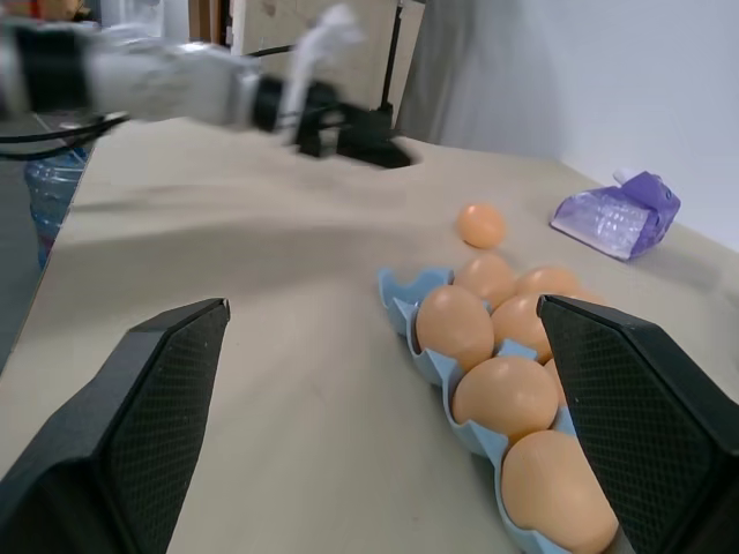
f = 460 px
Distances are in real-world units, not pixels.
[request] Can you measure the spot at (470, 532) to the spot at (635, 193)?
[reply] 45.8 cm.
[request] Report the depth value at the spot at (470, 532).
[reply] 18.5 cm.
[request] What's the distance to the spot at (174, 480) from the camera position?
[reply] 7.2 cm.
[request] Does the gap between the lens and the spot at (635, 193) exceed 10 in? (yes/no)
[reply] Yes.
